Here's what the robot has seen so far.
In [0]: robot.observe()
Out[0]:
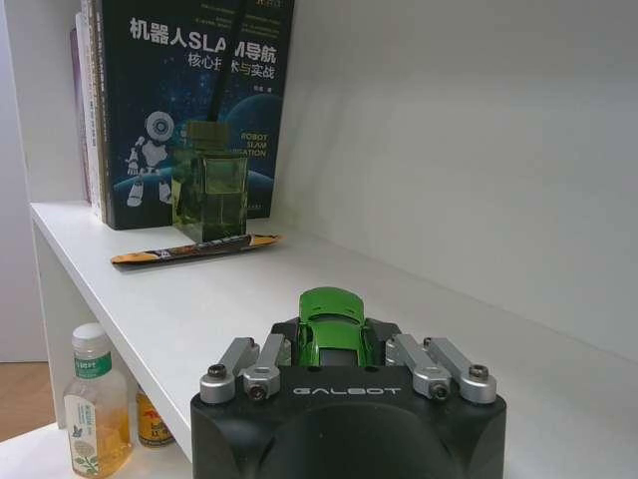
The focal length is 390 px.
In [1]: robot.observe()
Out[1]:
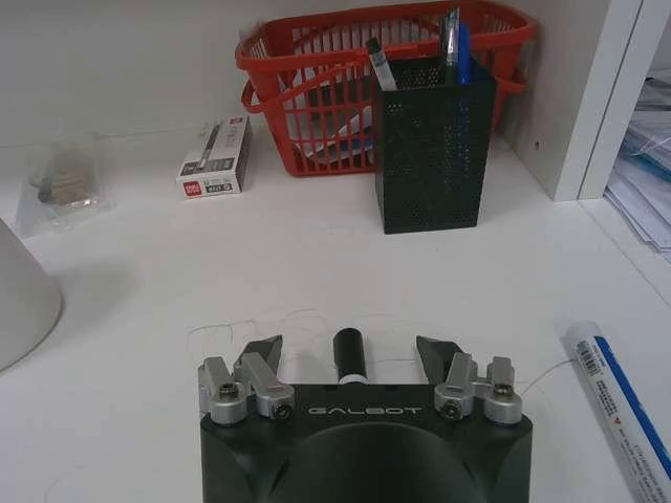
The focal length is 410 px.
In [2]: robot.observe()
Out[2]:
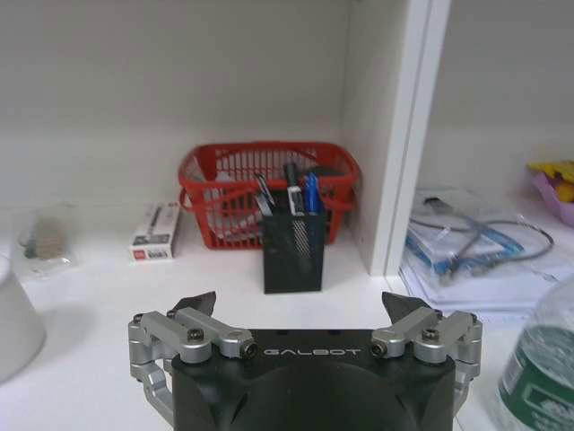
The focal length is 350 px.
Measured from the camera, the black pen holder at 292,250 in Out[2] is 40.3cm away.
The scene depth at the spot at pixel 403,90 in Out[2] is 35.1cm.
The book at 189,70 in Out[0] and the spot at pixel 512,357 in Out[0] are 38.4cm apart.
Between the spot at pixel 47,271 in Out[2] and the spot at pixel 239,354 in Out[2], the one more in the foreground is the spot at pixel 239,354 in Out[2].
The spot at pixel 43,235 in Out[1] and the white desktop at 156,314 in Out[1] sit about 18.3cm from each other.
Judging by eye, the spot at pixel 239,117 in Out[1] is 48.6cm from the camera.
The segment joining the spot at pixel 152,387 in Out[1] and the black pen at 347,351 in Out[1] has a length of 11.3cm.
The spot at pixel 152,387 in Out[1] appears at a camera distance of 23.1cm.
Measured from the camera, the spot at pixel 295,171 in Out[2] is 43.1cm away.
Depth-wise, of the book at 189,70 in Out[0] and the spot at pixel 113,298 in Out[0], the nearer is the spot at pixel 113,298 in Out[0].
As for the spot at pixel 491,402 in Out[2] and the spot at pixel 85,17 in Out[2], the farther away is the spot at pixel 85,17 in Out[2].
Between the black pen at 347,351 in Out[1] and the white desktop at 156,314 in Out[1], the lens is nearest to the black pen.
